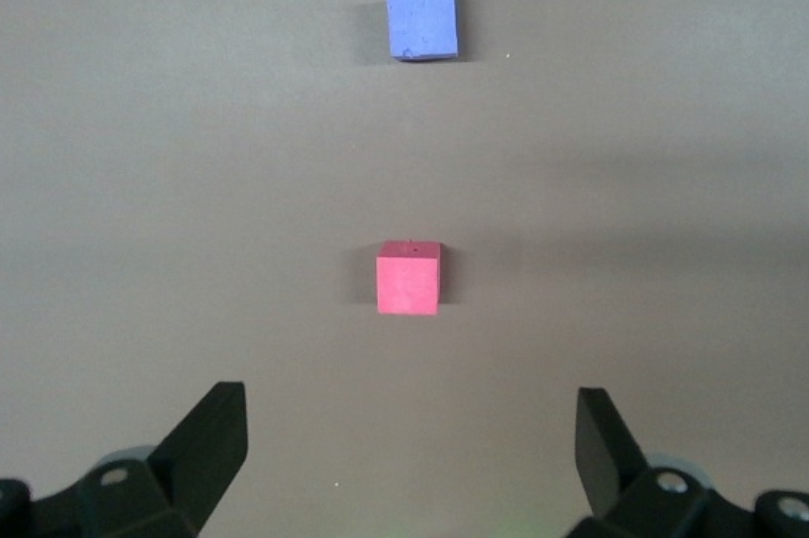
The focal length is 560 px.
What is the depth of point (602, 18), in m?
0.555
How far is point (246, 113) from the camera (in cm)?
58.4
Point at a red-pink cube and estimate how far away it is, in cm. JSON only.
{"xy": [405, 265], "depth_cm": 55.1}
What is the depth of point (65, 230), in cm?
61.6
